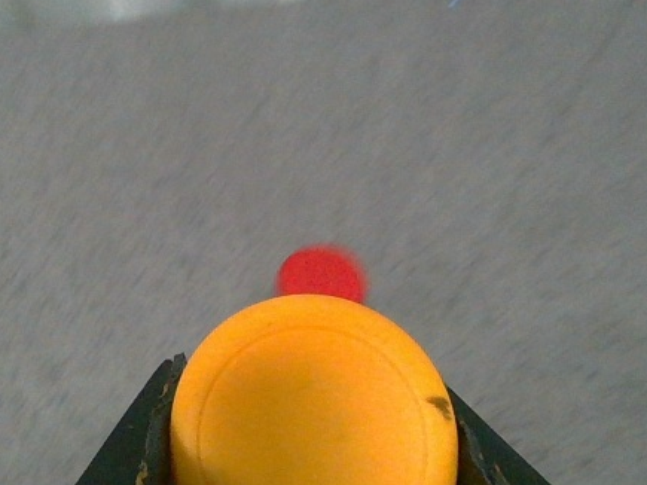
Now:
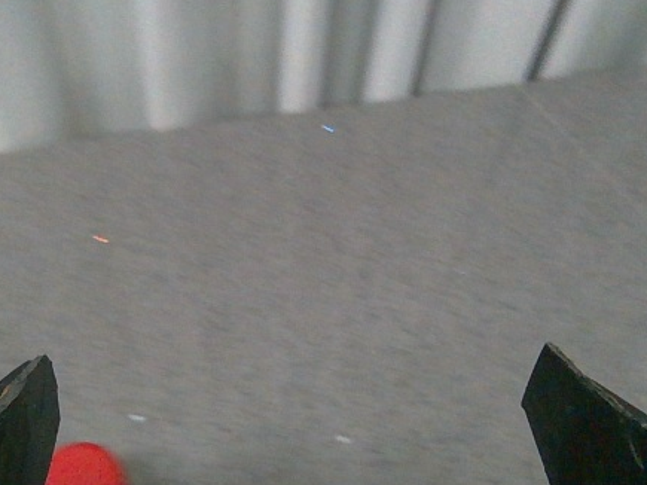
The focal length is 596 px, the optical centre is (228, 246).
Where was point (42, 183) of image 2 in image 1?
[172, 48]
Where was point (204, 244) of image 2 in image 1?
[344, 108]
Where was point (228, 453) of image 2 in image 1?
[399, 288]
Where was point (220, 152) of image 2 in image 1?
[344, 23]
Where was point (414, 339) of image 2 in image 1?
[558, 198]
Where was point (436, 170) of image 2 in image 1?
[562, 46]
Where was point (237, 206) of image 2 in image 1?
[369, 73]
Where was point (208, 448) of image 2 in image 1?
[380, 284]
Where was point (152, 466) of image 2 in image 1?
hidden
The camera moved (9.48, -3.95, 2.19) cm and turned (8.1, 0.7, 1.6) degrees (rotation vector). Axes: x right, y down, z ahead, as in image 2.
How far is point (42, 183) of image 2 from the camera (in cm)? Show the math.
In image 1: (172, 48)
Lens distortion: small
Without the rotation = (172, 48) rotated by (-8.1, -0.7, -1.6) degrees = (163, 139)
Shift in x = 163 − 42 = 121 px
Pixels from centre = 163 − 228 = -65 px
Depth = (focal length × move right − pixels from centre × move ahead) / shift = (596 × 9.48 − (-65) × 2.19) / 121 = (5650.08 − (-142.35)) / 121 = 5792.43 / 121 = 47.9 cm
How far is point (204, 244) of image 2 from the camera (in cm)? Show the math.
In image 1: (344, 108)
Lens distortion: small
Without the rotation = (344, 108) rotated by (-8.1, -0.7, -1.6) degrees = (331, 192)
Shift in x = 331 − 204 = 127 px
Pixels from centre = 331 − 228 = 103 px
Depth = (focal length × move right − pixels from centre × move ahead) / shift = (596 × 9.48 − 103 × 2.19) / 127 = (5650.08 − 225.57) / 127 = 5424.51 / 127 = 42.7 cm
